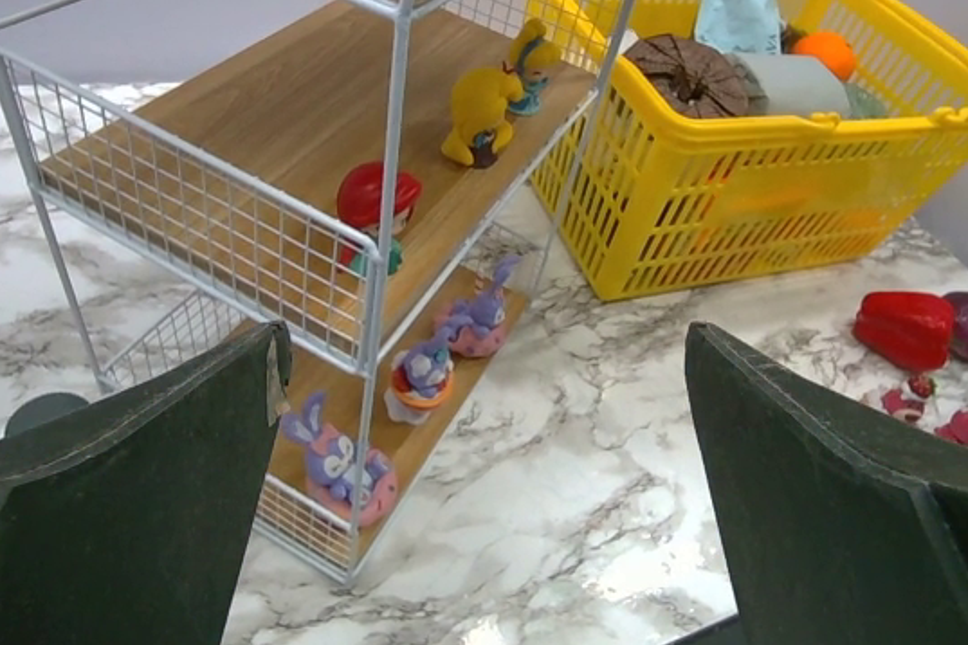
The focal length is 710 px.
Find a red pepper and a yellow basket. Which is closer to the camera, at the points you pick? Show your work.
Red pepper: at (909, 327), depth ≈ 69.9 cm
Yellow basket: at (684, 204), depth ≈ 59.9 cm
Depths: 59.9 < 69.9
Answer: yellow basket
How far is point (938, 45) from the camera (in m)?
0.75
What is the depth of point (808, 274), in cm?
80.3
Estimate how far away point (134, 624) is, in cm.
9.0
